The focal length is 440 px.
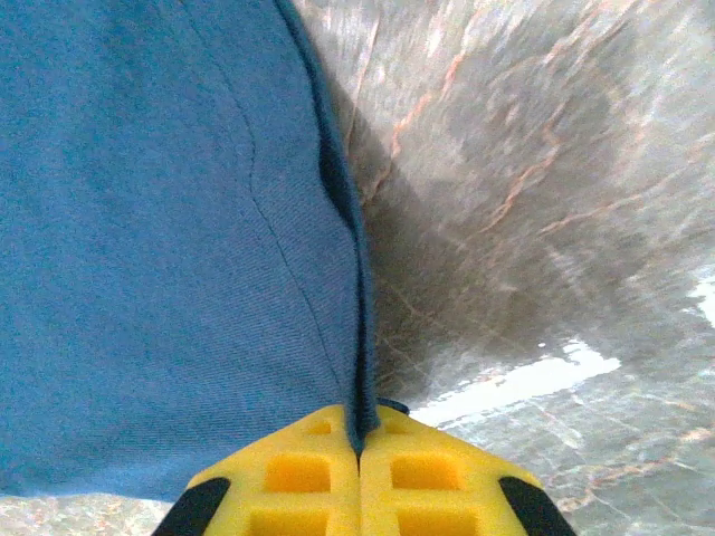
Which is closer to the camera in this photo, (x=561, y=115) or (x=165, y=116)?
(x=561, y=115)

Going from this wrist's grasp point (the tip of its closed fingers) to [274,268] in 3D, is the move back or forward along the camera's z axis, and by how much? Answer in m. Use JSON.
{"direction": "forward", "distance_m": 0.020}

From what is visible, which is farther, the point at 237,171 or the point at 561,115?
the point at 237,171

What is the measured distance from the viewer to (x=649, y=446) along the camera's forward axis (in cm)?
9.7

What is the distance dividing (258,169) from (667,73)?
8.3 centimetres

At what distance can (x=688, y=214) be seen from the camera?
79mm

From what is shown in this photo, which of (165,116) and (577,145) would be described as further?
(165,116)

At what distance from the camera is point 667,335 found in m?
0.088

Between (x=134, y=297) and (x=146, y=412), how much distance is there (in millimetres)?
43

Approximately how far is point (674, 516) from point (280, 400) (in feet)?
0.332

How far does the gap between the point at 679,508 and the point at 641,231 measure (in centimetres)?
6.8

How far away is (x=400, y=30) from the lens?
0.085 meters

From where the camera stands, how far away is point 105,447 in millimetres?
159

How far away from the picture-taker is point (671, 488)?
0.326 feet

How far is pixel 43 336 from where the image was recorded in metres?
0.150

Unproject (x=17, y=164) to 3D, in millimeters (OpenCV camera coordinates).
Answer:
(-101, -29, 127)

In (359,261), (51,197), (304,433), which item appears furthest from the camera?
(51,197)

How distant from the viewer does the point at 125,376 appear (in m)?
0.144

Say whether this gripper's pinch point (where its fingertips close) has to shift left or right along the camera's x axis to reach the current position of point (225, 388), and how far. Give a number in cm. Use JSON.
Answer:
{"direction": "left", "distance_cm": 4.2}

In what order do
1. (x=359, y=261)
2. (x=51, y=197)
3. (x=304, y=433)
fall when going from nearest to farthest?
(x=304, y=433) → (x=359, y=261) → (x=51, y=197)

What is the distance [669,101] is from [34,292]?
180 millimetres

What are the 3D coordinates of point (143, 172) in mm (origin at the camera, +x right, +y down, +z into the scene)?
(-58, -24, 115)

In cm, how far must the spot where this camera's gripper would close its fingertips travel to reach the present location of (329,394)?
2.7

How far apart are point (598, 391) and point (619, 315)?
1.9cm

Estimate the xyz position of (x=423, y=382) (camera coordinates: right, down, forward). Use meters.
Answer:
(0.016, 0.030, 0.112)

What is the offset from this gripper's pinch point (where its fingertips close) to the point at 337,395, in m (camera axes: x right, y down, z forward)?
(-0.007, 0.000, 0.024)

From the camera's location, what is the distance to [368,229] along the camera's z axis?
102mm
